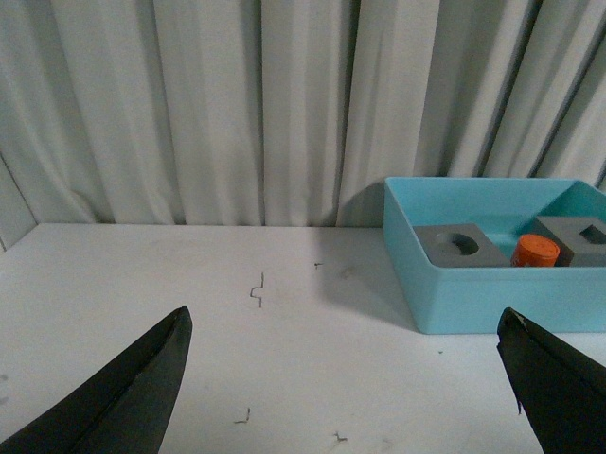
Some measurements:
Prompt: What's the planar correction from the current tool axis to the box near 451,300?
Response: Move the gripper 15.2 centimeters to the right and 19.8 centimeters down.

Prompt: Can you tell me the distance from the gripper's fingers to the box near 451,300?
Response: 34.5 centimeters from the fingertips.

